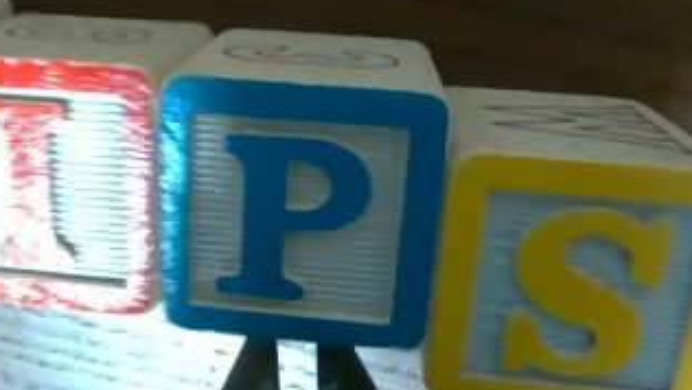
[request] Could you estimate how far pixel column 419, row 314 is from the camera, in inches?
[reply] 3.1 in
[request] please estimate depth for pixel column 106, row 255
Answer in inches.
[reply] 3.1 in
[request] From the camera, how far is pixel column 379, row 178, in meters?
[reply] 0.073 m
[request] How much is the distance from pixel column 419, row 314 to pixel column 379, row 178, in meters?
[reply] 0.016 m
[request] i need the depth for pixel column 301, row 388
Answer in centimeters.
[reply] 12.0 cm
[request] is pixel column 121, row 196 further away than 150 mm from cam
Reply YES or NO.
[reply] NO
